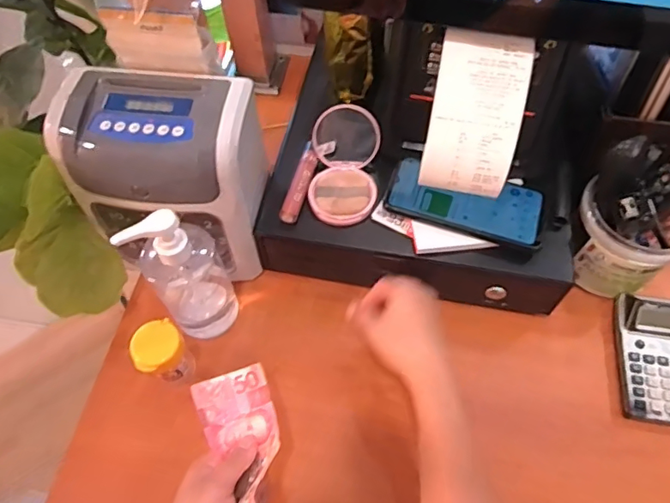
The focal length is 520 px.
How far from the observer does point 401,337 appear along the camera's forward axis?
446 millimetres

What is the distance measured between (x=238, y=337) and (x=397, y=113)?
30.0 cm

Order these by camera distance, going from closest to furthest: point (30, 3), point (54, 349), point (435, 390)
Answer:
point (435, 390), point (30, 3), point (54, 349)

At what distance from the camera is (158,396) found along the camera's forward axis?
1.756 feet

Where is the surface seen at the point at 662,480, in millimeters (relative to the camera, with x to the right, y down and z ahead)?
(316, 221, 498)

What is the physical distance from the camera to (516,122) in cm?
45.8

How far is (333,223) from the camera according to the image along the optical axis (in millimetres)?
540

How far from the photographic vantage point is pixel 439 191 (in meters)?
0.536

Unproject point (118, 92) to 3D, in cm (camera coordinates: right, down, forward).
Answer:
(-20.2, -14.9, 48.3)

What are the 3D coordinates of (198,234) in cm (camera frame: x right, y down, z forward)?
(-13.0, -1.6, 49.1)

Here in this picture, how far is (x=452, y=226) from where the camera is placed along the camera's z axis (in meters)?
0.523

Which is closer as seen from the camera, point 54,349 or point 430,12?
point 430,12

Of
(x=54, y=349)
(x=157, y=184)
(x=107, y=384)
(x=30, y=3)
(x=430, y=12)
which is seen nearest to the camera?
(x=157, y=184)

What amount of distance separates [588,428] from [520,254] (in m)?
0.187

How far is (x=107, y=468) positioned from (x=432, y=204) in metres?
0.416

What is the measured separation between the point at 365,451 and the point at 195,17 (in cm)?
43.7

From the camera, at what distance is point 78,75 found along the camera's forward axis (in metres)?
0.489

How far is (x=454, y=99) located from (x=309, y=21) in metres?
0.386

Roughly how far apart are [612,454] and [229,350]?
406 millimetres

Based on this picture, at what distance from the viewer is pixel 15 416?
144.7 centimetres

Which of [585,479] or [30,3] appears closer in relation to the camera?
[585,479]

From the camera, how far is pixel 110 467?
0.508 metres

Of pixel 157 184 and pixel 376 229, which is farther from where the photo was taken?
pixel 376 229
